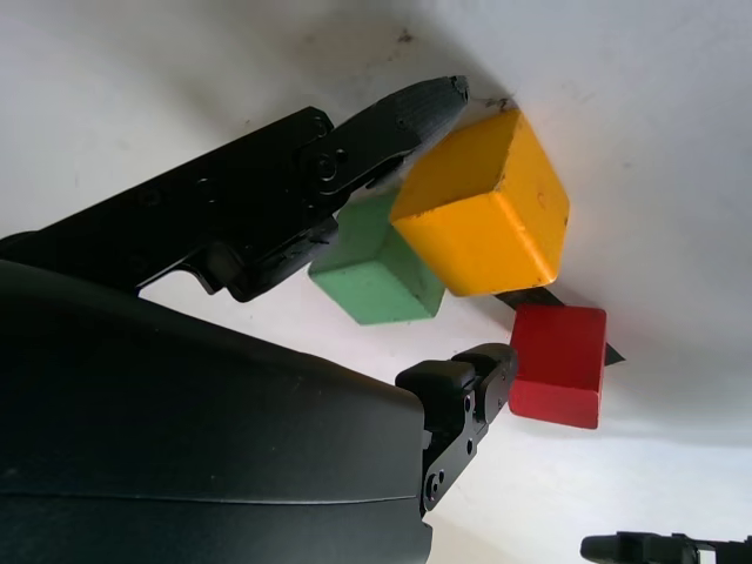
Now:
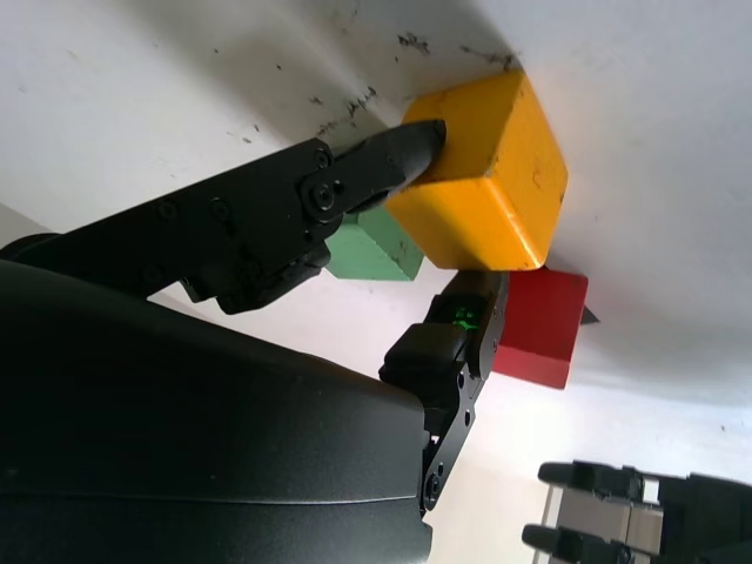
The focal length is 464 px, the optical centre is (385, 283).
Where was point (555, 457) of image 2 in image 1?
[596, 532]
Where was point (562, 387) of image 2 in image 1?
[593, 427]
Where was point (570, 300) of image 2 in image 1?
[590, 331]
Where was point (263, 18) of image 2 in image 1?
[288, 85]
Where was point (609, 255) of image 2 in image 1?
[621, 284]
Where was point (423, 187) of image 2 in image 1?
[437, 209]
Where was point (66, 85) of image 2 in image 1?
[108, 166]
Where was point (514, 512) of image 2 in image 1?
out of view
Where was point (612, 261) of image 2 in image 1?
[625, 290]
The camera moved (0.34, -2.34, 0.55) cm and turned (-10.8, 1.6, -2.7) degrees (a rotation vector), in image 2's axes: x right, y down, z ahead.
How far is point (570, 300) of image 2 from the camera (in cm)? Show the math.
Match in image 1: (590, 331)
Lens distortion: small
Corrected for the turn = (590, 331) rotated by (10.8, -1.6, 2.7) degrees = (574, 252)
Parallax in y = 252 - 300 = -48 px
Pixels from centre = 252 - 283 = -31 px
Depth = (focal length * move down - pixels from centre * move ahead) / parallax = (464 * (-2.34) - (-31) * 0.55) / (-48) = (-1085.76 - (-17.05)) / (-48) = -1068.71 / (-48) = 22.3 cm
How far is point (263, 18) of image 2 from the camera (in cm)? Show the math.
Match in image 1: (288, 85)
Lens distortion: small
Corrected for the turn = (288, 85) rotated by (10.8, -1.6, 2.7) degrees = (276, -36)
Parallax in y = -36 - 18 = -54 px
Pixels from centre = -36 - 283 = -319 px
Depth = (focal length * move down - pixels from centre * move ahead) / parallax = (464 * (-2.34) - (-319) * 0.55) / (-54) = (-1085.76 - (-175.45)) / (-54) = -910.31 / (-54) = 16.9 cm
